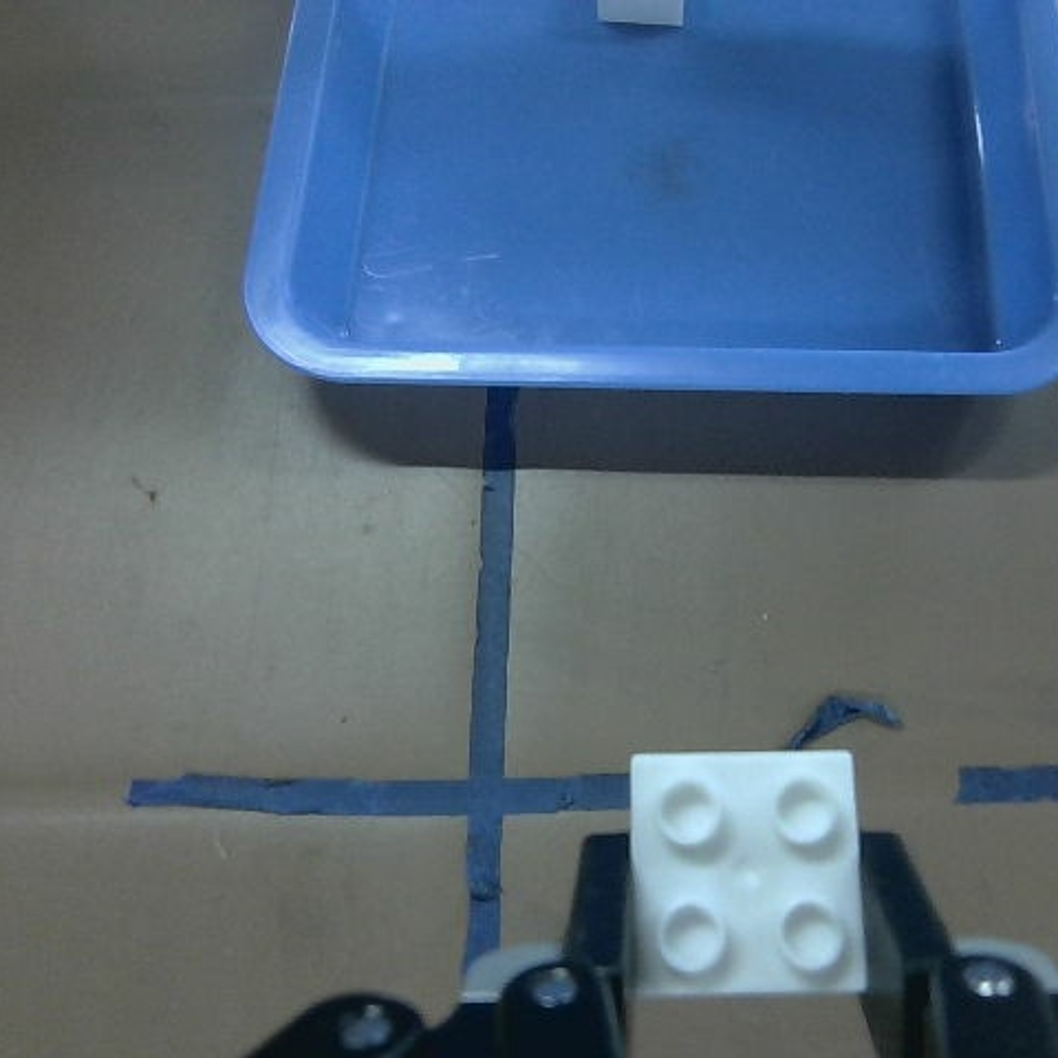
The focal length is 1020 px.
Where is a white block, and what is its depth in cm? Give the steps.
Location: (746, 887)
Opposite edges: (744, 754), (750, 992)
Span in pixels = sqrt((750 - 744)**2 + (992 - 754)**2) = 238 px
Actual span ~ 3.1 cm
Depth = focal length * actual span / span in pixels = 1020 * 3.1 / 238 = 13.3 cm
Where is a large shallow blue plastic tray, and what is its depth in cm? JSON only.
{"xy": [790, 197], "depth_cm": 36.1}
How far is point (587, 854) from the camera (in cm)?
14.3
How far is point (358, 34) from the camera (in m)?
0.371
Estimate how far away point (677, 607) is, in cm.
31.1
